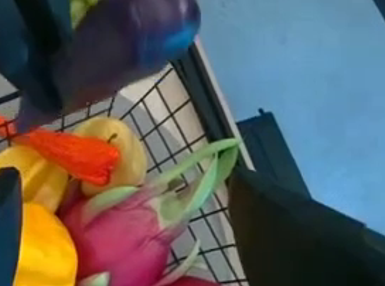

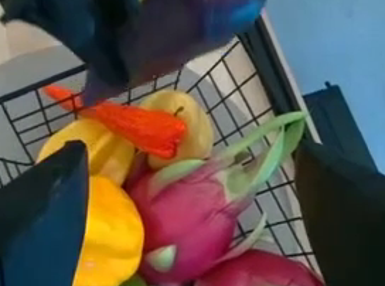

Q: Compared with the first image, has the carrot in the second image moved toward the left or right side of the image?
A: right
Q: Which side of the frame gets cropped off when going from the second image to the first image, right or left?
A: left
